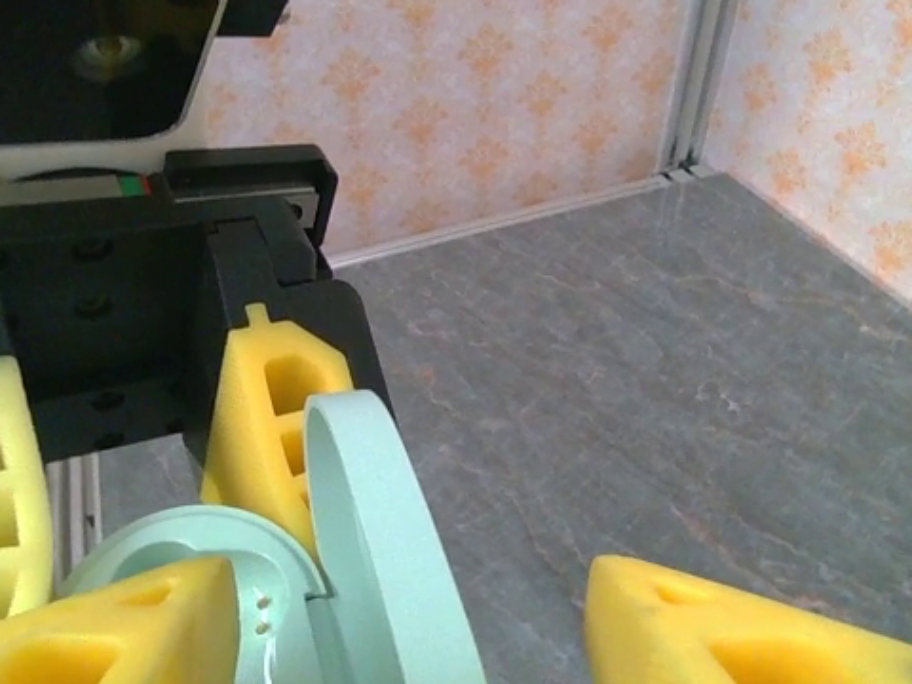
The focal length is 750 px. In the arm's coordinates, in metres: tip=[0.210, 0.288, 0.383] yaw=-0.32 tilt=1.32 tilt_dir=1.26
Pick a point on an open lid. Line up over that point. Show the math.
Open lid: pixel (386, 586)
Where the gripper would land: (413, 592)
Gap right in the image: about -0.003 m
Gap up in the image: about -0.008 m
Image right, in the arm's axes = (cos(yaw), sin(yaw)) = (cos(-0.32), sin(-0.32)) = (0.949, -0.315)
Image up, in the arm's axes = (-sin(yaw), cos(yaw)) = (0.315, 0.949)
Move = gap right * image right + gap up * image up = -0.003 * (0.949, -0.315) + (-0.008) * (0.315, 0.949) = (-0.005, -0.007) m
Goal = tip + move = (0.210, 0.288) + (-0.005, -0.007) = (0.205, 0.281) m
Length of the move = sqrt((-0.005)^2 + (-0.007)^2) = 0.009 m
Lined up already (within 0.02 m)? 0.009 < 0.02, so yes
